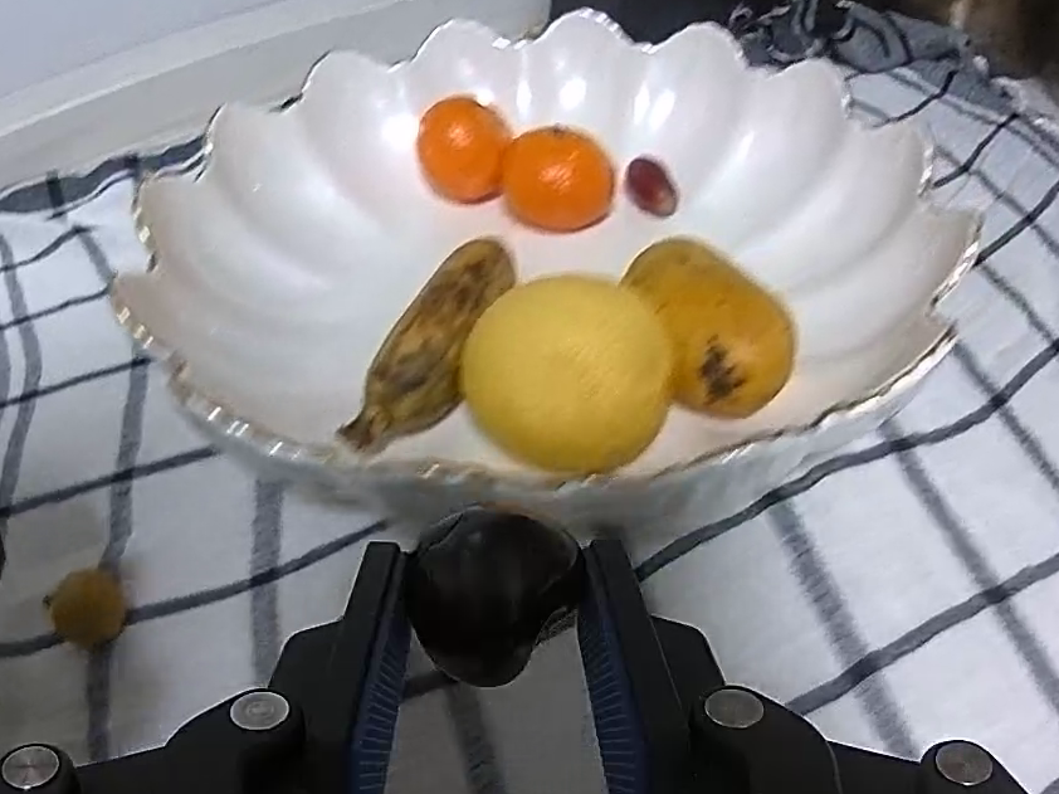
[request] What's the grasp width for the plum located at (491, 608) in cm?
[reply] 2.4 cm.
